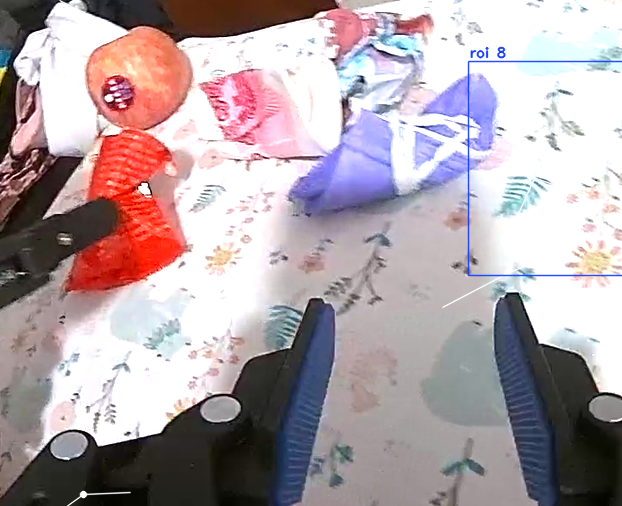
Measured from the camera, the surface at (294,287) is 22.6 cm away.
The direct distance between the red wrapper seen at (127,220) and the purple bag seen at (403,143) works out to 14.8 cm.
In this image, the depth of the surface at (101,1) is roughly 67.8 cm.
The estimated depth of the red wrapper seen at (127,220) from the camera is 26.3 cm.
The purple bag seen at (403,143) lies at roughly 21.0 cm from the camera.
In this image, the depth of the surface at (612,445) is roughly 6.6 cm.
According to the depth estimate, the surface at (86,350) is 27.1 cm from the camera.
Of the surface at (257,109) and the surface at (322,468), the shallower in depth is the surface at (322,468).
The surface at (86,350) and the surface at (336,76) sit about 20.1 cm from each other.
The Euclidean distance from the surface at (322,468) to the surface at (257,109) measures 17.4 cm.
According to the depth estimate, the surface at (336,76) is 25.3 cm from the camera.
